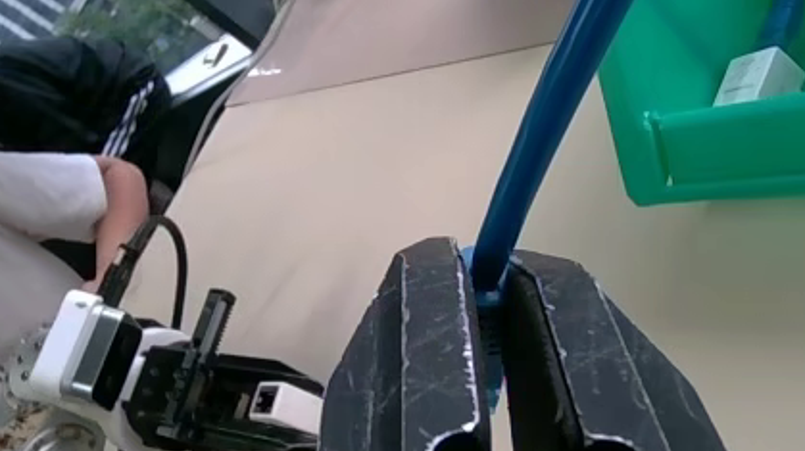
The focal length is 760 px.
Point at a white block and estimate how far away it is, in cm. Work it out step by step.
Location: (761, 77)
Opposite edges: (720, 84), (797, 67)
Size in pixels = sqrt((797 - 720)^2 + (84 - 67)^2) = 79 px
True size ≈ 2.4 cm
Distance from the camera = focal length * true size / size in pixels = 760 * 2.4 / 79 = 23.1 cm
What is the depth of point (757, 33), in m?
0.26
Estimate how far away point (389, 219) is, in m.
0.40
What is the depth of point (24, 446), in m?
0.36
